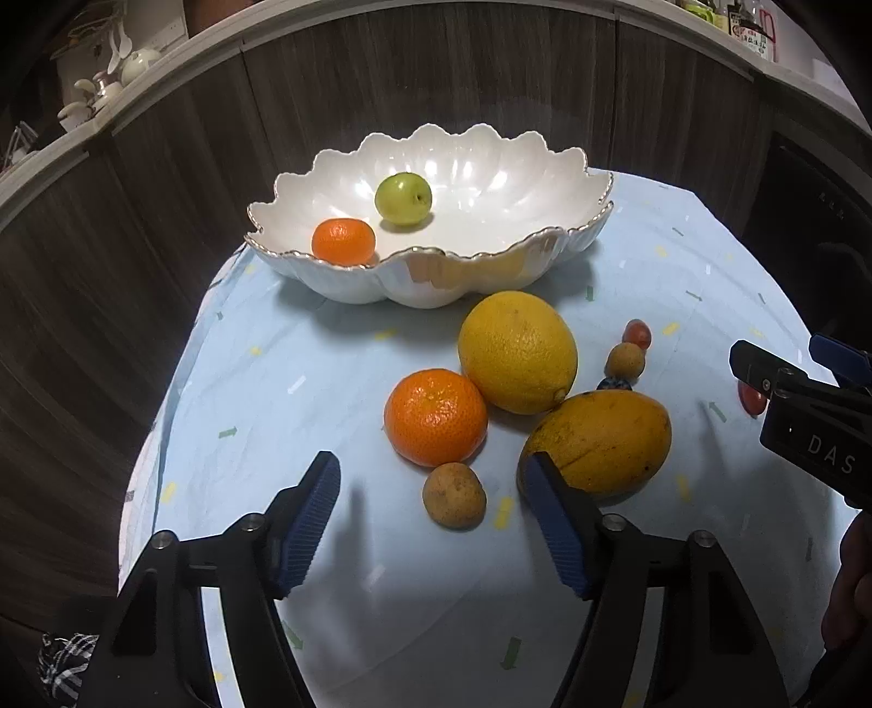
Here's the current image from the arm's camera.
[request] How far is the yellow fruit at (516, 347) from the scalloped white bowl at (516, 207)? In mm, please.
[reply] 212 mm
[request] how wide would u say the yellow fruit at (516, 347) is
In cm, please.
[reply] 4.9 cm
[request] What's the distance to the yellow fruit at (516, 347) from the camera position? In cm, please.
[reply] 13.4 cm
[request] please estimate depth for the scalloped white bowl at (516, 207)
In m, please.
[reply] 0.282 m
